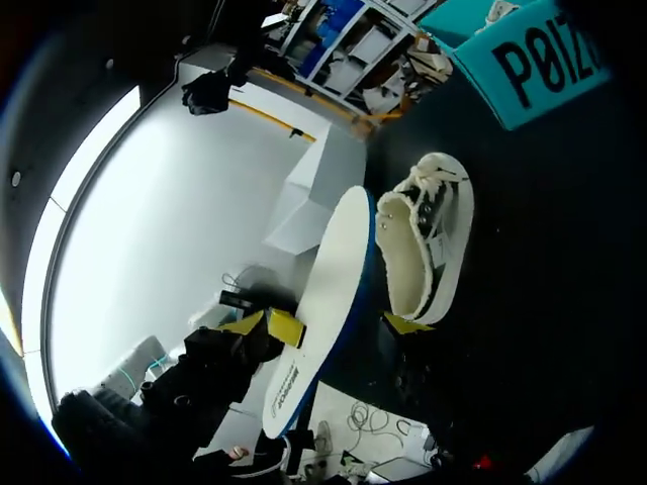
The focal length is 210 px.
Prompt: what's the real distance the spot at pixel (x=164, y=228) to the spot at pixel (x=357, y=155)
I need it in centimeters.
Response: 149.0

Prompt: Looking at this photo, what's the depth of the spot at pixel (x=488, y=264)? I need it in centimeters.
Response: 20.3

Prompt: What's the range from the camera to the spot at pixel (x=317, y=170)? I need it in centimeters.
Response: 48.7

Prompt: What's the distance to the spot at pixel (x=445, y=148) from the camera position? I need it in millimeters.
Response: 328

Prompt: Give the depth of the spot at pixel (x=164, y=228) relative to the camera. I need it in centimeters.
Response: 128.8

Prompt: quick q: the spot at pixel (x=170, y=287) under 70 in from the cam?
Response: yes

